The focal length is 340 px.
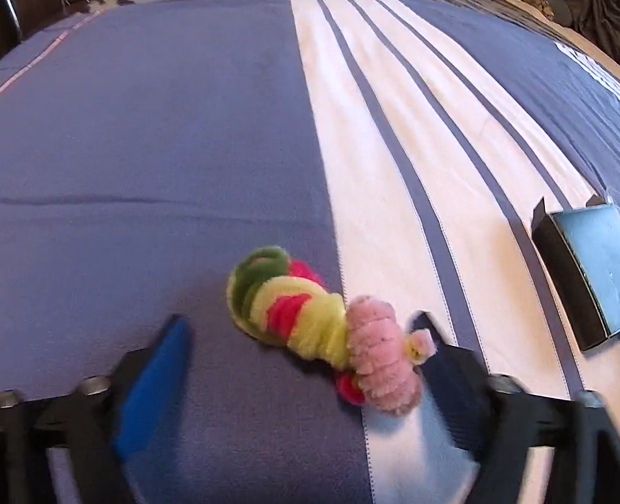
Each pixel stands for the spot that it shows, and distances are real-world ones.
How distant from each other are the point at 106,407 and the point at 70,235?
11.3 centimetres

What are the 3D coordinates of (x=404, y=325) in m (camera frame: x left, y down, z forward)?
(-0.037, 0.029, 0.126)

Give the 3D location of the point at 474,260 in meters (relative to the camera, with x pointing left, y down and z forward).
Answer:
(-0.078, 0.005, 0.146)

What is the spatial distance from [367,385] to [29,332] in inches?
5.56

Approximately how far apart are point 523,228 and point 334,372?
0.428ft

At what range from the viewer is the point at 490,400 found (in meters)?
0.071

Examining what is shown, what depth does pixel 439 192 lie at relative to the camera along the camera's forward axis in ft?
0.564

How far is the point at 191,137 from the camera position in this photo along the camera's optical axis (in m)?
0.187

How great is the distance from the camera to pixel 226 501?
84mm

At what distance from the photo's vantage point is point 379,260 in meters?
0.144

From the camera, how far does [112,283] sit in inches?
4.97

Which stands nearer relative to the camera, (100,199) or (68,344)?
(68,344)

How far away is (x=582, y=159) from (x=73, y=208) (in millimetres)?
370

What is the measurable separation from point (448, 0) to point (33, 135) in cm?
87.2

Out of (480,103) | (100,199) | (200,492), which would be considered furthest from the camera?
(480,103)

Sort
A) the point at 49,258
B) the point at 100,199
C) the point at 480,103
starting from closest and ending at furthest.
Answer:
the point at 49,258, the point at 100,199, the point at 480,103

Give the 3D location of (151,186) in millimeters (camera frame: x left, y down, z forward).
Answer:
(84, -34, 161)

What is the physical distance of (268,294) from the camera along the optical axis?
107mm

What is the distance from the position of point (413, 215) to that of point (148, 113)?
189 millimetres

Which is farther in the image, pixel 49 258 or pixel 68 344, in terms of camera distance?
pixel 49 258

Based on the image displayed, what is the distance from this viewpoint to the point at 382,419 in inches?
4.09

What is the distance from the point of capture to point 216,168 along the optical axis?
171mm

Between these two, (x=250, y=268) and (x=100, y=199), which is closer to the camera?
(x=250, y=268)
